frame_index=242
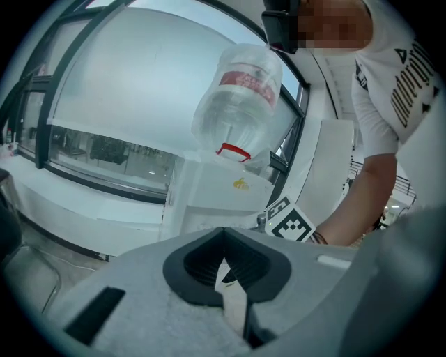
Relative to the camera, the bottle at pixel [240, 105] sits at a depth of 10 inches.
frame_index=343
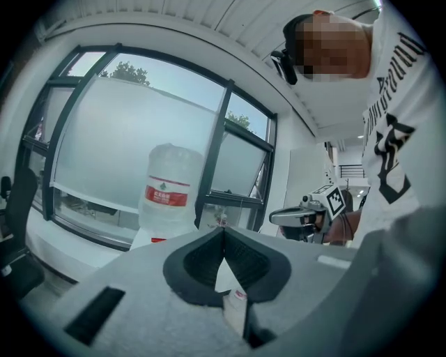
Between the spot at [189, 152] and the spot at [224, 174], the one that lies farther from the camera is the spot at [224, 174].
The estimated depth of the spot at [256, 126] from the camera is 60 inches.
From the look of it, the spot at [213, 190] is 50 inches from the camera.
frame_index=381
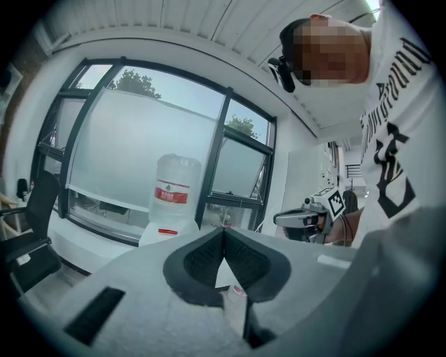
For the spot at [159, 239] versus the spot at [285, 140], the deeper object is the spot at [285, 140].
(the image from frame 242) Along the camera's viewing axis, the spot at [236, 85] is 10 inches out.
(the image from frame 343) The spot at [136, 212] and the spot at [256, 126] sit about 74 inches from each other.
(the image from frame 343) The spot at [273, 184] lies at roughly 55 inches from the camera.
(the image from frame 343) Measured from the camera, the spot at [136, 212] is 31 inches away.
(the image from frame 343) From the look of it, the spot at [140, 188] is 32 inches from the camera.
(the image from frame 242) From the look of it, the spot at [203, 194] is 9 inches from the camera.
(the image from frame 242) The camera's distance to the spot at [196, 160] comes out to 8 inches.
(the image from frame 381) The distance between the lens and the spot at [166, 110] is 40 inches.
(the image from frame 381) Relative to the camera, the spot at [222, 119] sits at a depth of 48 inches.
